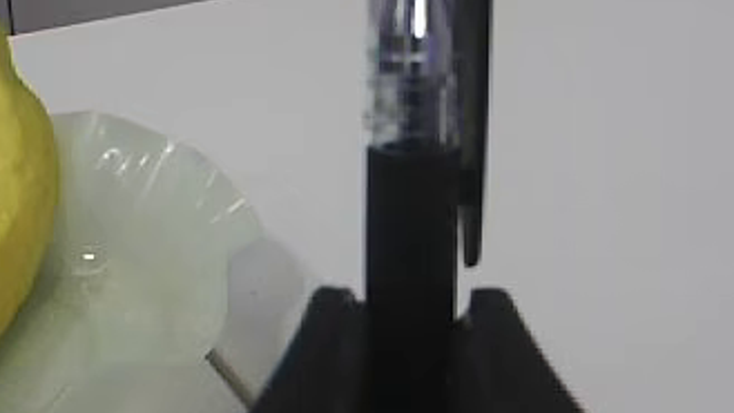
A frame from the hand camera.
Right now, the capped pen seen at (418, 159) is 2.5 centimeters from the gripper tips.
